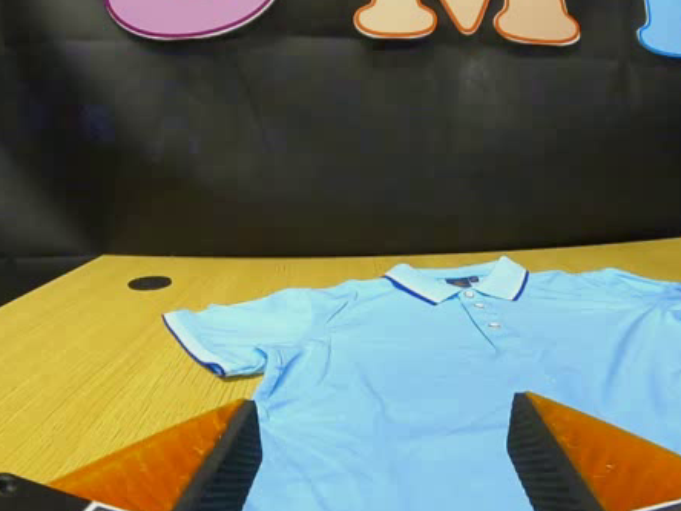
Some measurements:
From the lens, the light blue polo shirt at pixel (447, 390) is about 11.9 inches away.
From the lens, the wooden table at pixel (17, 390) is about 11.4 inches away.
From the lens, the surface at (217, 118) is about 24.3 inches away.
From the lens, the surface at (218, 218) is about 26.3 inches away.
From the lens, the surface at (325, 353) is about 14.5 inches away.
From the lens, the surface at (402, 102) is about 24.1 inches away.
